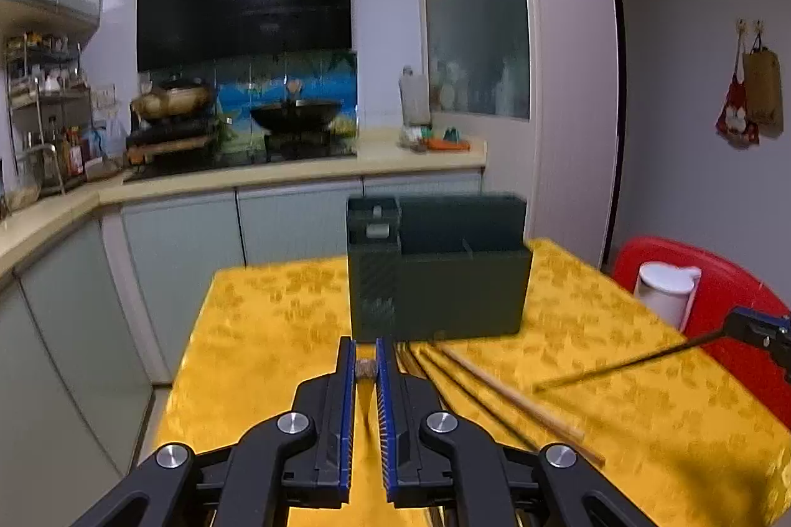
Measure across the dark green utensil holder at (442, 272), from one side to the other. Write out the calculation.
Real size ≈ 17.0 cm
Edge pixels: (437, 195), (441, 340)
Apparent size = √((441 - 437)² + (340 - 195)²) = 145 px
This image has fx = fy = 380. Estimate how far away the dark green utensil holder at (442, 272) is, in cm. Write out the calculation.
Depth = focal length · real size / apparent size = 380 · 17.0 / 145 = 44.6 cm
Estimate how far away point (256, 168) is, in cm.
103.3
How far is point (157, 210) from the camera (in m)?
1.00
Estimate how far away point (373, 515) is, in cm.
24.1
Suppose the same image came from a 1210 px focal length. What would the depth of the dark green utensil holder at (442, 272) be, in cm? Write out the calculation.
Depth = focal length · real size / apparent size = 1210 · 17.0 / 145 = 141.9 cm
